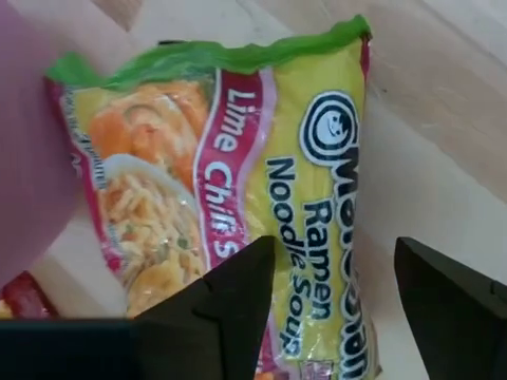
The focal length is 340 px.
Horizontal direction the pink bowl at (20, 177) must be moved in the image to align with the gripper: right.
The gripper backs away from the Lime Chili noodle packet by moving to the right.
